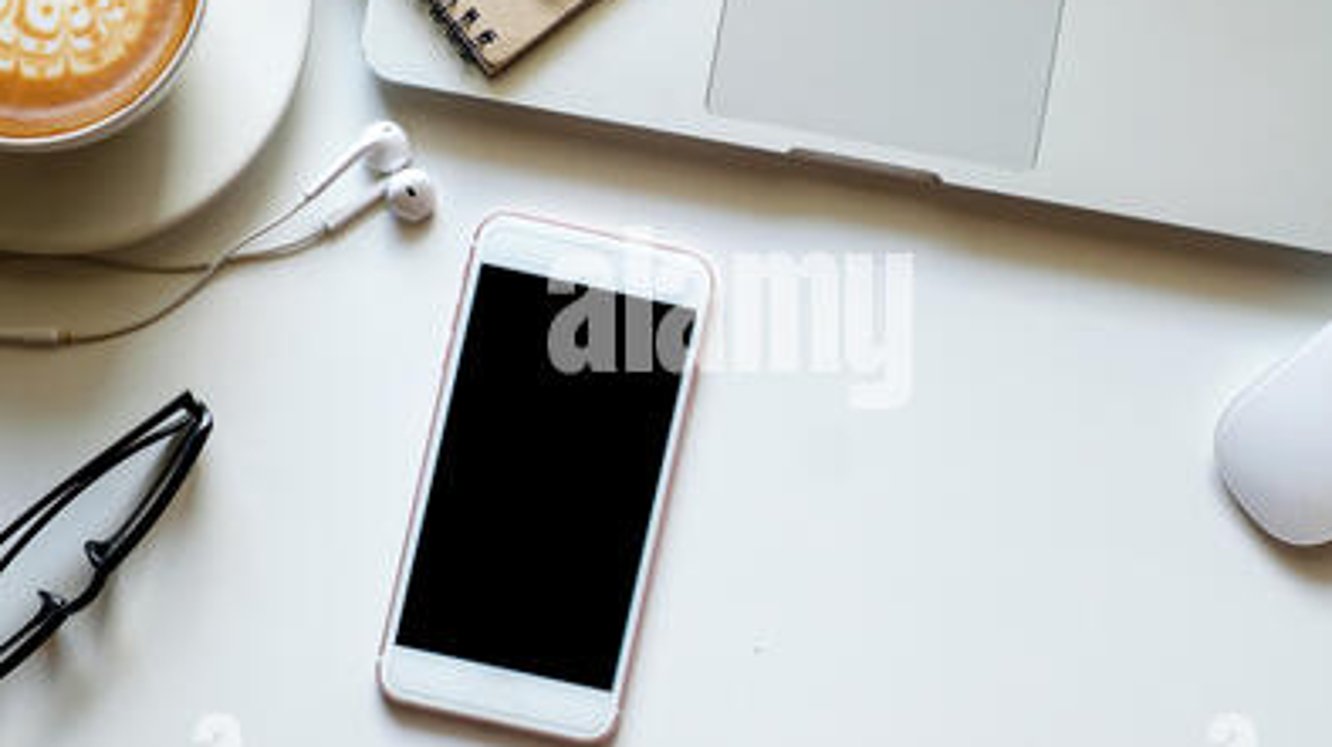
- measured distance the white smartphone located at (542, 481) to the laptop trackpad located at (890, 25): 166 mm
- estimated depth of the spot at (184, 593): 700 mm
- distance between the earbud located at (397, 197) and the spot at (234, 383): 73 mm
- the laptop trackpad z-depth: 686 mm
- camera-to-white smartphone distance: 701 mm
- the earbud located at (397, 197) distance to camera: 698 mm
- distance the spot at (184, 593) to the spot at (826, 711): 191 mm
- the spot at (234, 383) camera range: 704 mm
